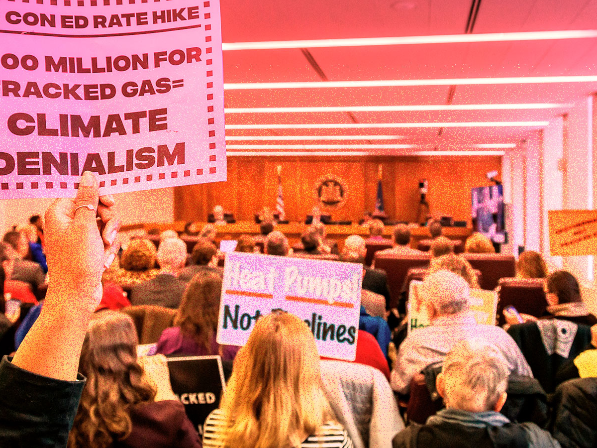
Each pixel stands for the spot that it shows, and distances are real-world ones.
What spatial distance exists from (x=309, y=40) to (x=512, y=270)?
371 cm

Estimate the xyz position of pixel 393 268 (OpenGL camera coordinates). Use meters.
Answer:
(1.12, -0.53, -7.74)

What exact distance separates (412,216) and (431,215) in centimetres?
180

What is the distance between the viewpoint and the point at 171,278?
14.6 feet

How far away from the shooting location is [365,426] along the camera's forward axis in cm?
259

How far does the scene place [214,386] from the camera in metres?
2.67

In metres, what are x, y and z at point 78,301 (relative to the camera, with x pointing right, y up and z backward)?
(-0.27, -0.10, -0.79)

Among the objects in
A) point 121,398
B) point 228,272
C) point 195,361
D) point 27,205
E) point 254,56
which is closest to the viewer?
point 121,398

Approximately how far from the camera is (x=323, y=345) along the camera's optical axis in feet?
9.89

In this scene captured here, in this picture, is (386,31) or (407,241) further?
(407,241)

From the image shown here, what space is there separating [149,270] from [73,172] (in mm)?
4062

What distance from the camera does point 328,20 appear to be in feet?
17.0

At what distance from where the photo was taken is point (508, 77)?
7849mm

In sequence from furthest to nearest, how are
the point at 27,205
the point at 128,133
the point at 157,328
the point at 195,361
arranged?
the point at 27,205 > the point at 157,328 > the point at 195,361 > the point at 128,133

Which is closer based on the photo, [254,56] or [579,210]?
[579,210]

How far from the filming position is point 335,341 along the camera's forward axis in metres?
3.02

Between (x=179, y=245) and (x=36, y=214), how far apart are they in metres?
7.04

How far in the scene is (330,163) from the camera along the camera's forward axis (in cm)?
2034

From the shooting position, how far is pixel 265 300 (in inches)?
125

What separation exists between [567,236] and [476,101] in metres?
4.68

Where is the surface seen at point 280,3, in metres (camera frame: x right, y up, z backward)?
(-0.13, 1.60, -4.71)

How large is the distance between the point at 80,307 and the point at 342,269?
240 cm

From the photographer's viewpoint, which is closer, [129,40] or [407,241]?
[129,40]
